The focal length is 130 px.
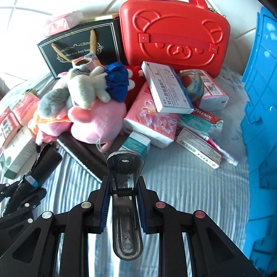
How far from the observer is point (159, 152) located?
24.4 centimetres

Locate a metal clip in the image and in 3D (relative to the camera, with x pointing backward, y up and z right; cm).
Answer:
(125, 170), at (-12.3, -3.1, -1.2)

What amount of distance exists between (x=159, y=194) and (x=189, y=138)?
117mm

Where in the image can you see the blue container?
[271, 128]

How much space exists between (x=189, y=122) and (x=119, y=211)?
0.723 feet

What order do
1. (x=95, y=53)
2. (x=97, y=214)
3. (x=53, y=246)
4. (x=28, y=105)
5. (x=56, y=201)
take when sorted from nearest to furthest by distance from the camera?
(x=53, y=246)
(x=97, y=214)
(x=56, y=201)
(x=28, y=105)
(x=95, y=53)

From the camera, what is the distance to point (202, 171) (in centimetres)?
22.3

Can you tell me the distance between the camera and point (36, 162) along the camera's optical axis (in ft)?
0.51

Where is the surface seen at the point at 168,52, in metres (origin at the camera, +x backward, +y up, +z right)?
(-0.284, 0.225, 0.085)

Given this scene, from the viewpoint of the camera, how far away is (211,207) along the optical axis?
0.615 feet

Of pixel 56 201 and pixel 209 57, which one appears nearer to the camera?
pixel 56 201

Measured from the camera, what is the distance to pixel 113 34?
289 mm

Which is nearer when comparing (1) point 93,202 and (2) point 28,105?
(1) point 93,202

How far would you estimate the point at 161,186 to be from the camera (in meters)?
0.21

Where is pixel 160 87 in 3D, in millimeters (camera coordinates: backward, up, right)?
(-212, 86, 38)

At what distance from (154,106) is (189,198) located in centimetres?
17.0

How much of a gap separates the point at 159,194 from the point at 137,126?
0.12 m

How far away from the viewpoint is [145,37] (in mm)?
256

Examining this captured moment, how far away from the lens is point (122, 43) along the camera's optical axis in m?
0.32
